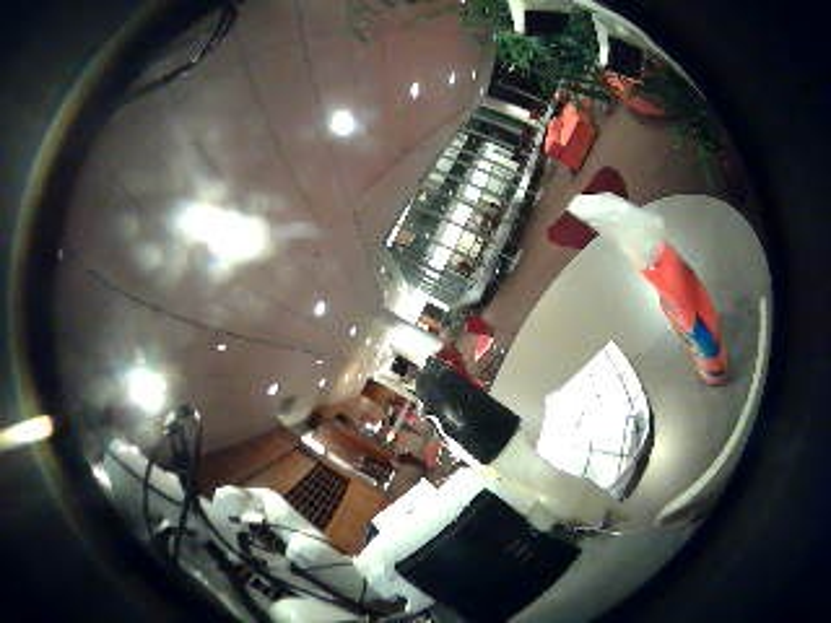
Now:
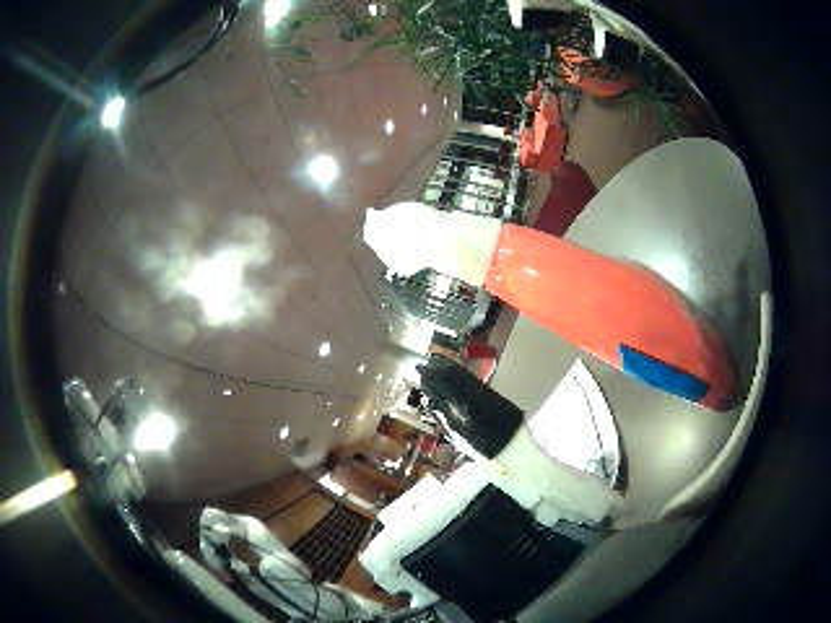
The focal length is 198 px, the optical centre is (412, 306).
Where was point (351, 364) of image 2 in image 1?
[344, 326]
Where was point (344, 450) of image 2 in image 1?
[327, 409]
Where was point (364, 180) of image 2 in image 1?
[380, 140]
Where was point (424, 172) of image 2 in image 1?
[441, 142]
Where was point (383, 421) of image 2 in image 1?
[367, 385]
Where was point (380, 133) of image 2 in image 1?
[403, 96]
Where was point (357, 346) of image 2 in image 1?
[351, 308]
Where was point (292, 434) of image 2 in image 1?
[279, 393]
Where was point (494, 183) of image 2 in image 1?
[509, 163]
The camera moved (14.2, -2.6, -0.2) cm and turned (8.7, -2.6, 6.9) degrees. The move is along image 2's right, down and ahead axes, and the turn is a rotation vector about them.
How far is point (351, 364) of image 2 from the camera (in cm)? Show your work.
Match in image 1: (344, 326)
Lens distortion: small
Without the rotation = (344, 326) rotated by (-8.7, 2.6, -6.9) degrees = (357, 364)
Parallax in x = 357 - 351 = 6 px, too small to triangulate
Estimated depth: about 450.0 cm
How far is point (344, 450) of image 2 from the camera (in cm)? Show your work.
Match in image 1: (327, 409)
Lens distortion: too large to triangulate
Estimated depth: about 493.4 cm
